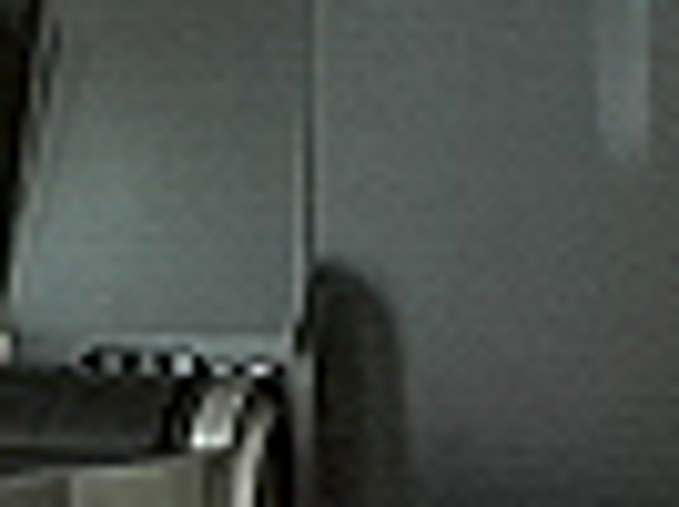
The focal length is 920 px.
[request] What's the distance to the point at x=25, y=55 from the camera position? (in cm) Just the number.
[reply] 53.0
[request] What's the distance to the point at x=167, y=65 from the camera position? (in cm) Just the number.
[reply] 51.0
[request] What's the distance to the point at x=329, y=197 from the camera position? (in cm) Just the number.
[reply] 43.0
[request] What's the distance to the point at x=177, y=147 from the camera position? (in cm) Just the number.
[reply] 50.0
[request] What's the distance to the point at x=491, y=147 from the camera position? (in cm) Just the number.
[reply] 42.6
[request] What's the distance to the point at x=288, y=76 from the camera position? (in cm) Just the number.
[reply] 48.5
